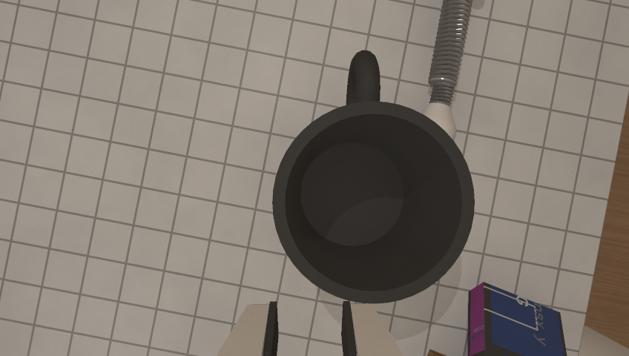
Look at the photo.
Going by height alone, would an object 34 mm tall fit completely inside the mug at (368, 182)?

yes

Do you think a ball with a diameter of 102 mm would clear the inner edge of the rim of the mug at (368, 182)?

no

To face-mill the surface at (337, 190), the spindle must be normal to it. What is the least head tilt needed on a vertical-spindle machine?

0°

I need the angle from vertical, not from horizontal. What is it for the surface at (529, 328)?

50°

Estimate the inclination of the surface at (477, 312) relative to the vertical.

0°

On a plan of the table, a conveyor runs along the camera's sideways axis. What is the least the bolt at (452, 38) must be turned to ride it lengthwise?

79°

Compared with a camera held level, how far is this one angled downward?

90°

